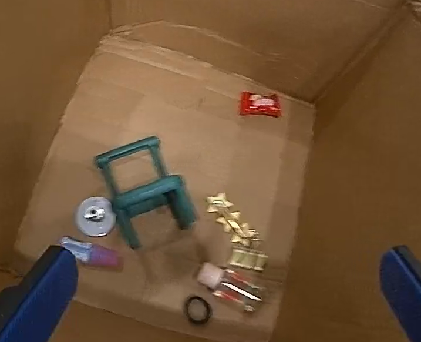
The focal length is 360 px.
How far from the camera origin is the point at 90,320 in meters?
0.242

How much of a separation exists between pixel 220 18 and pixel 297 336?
0.301m

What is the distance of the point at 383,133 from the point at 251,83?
7.51 inches

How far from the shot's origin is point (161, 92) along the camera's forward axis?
377 mm

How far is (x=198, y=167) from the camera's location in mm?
362

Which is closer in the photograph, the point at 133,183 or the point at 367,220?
the point at 367,220

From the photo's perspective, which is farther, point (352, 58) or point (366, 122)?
point (352, 58)

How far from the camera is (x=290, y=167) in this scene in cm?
37.9

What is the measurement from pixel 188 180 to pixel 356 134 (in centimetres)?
16.6

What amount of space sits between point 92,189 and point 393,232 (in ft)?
0.873

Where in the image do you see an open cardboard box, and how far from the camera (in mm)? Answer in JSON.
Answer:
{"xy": [374, 176], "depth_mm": 241}

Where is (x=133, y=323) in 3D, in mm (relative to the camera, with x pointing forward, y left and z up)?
(288, 67, -133)

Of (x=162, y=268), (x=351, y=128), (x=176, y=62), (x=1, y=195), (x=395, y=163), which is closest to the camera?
(x=395, y=163)

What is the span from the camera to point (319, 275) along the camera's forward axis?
0.278 metres

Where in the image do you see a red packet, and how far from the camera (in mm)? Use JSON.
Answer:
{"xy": [261, 104], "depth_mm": 380}

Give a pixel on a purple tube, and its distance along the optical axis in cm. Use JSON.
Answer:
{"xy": [97, 256], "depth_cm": 30.7}

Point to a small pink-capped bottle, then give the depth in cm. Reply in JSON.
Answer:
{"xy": [229, 280], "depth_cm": 32.6}

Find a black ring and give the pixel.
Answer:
(198,309)

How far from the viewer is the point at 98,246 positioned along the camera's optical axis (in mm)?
312

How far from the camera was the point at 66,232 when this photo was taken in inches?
12.69

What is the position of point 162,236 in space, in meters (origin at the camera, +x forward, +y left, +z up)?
(0.338, 0.045, -0.062)

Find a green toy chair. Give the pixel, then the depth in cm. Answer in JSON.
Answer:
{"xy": [147, 186], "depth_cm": 28.4}

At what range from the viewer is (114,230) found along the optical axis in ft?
1.085
